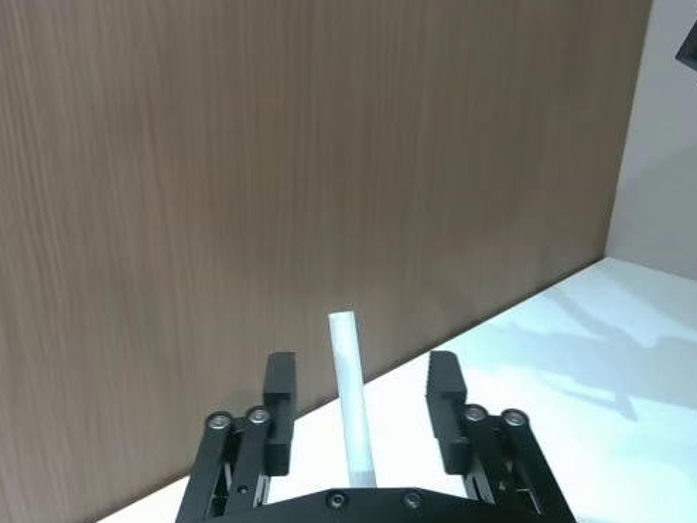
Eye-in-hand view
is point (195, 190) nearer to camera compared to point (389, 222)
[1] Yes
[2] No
1
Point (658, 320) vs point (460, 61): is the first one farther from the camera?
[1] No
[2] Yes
2
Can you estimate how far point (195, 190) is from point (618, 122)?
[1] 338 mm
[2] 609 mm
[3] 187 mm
2
